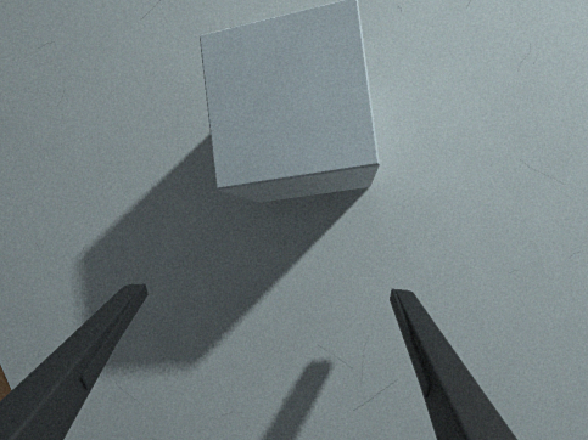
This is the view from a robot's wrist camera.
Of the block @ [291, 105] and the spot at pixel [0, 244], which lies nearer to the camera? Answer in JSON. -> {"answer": "block @ [291, 105]"}
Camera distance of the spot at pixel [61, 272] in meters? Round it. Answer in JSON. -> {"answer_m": 0.15}
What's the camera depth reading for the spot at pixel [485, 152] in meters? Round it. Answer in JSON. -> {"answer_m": 0.12}
